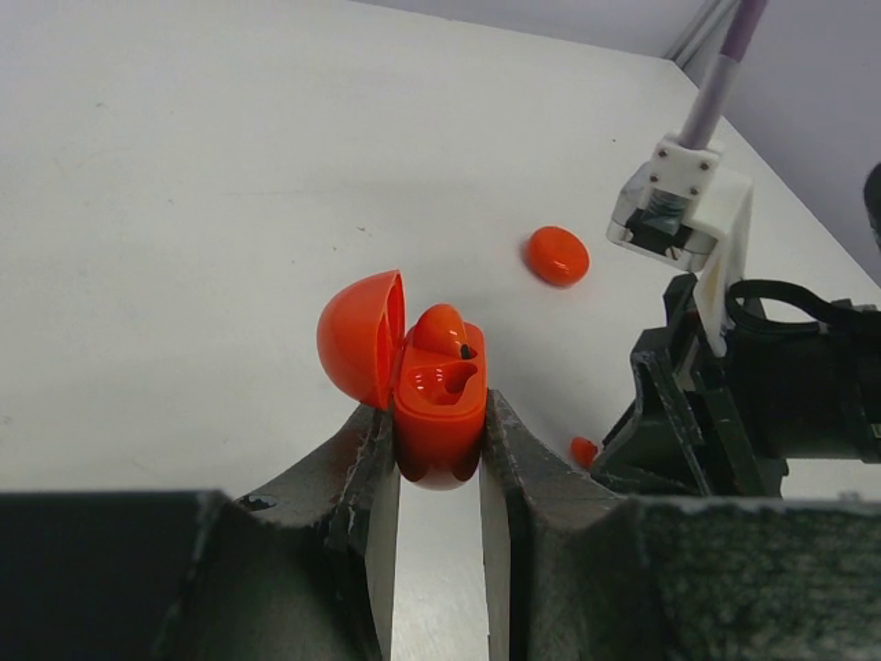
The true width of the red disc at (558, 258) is 47 mm.
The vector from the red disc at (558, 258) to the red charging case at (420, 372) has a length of 286 mm.
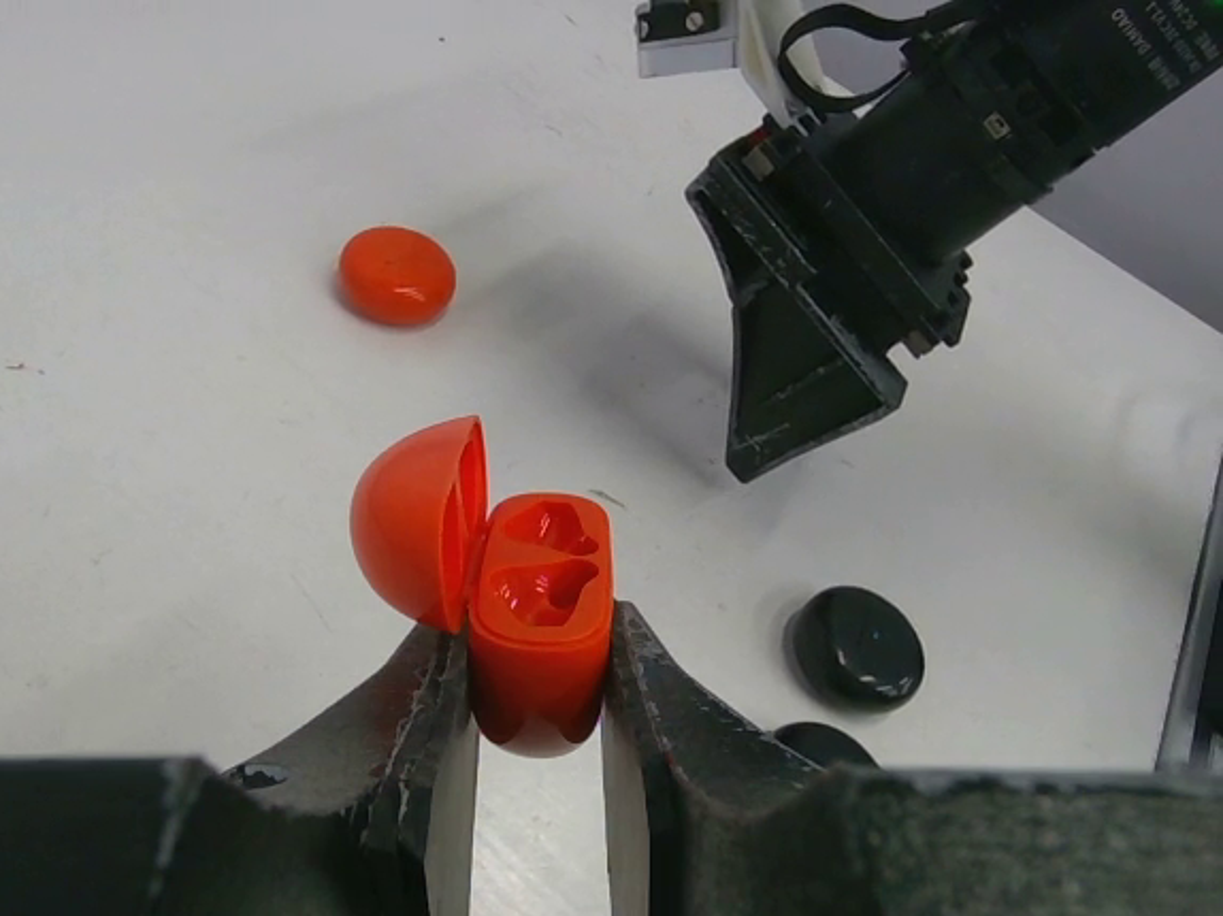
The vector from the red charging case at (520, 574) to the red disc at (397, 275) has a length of 249 mm.
